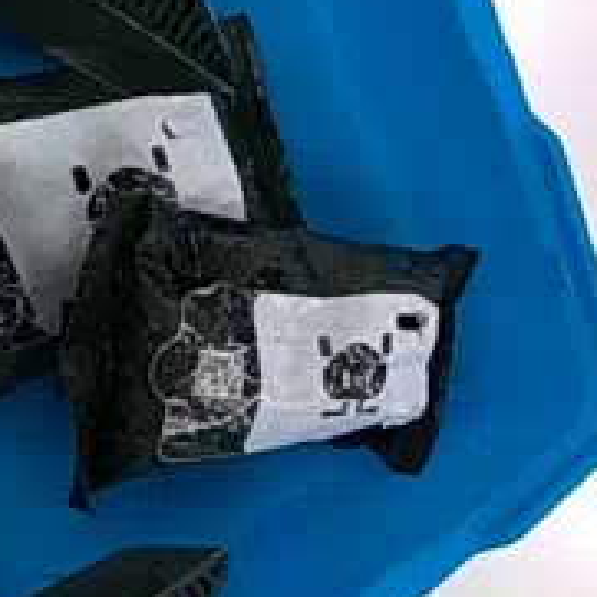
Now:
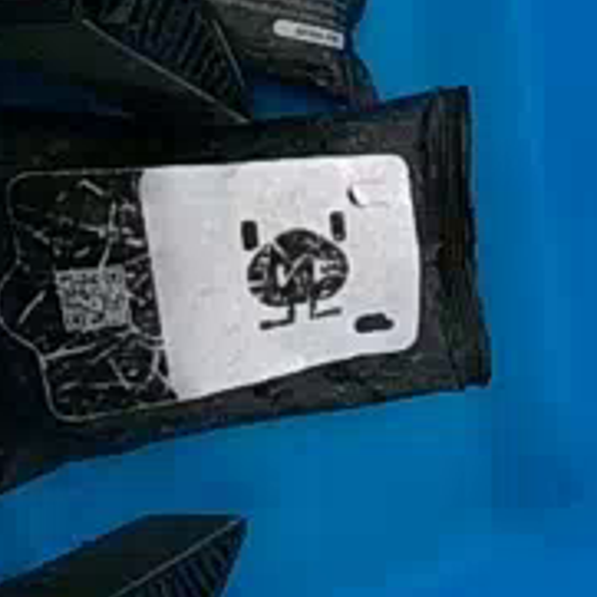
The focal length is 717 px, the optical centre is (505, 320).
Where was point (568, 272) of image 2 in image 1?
[395, 161]
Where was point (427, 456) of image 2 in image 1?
hidden
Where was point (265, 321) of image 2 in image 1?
moved
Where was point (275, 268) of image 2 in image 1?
moved
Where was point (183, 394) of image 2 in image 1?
moved
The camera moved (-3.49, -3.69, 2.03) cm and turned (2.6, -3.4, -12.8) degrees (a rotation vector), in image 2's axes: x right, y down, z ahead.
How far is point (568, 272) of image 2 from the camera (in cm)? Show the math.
In image 1: (395, 161)
Lens distortion: small
Corrected for the turn = (395, 161) rotated by (-2.6, 3.4, 12.8) degrees = (472, 180)
Disparity in x = 472 − 568 = -96 px
Pixels from centre = 472 − 505 = -33 px
Depth = (focal length × move right − pixels from centre × move ahead) / disparity = (717 × (-3.49) − (-33) × 2.03) / (-96) = (-2502.33 − (-66.99)) / (-96) = -2435.34 / (-96) = 25.4 cm
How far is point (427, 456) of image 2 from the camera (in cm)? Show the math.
In image 1: hidden, so can't triangulate
Estimated depth ≈ 25.1 cm
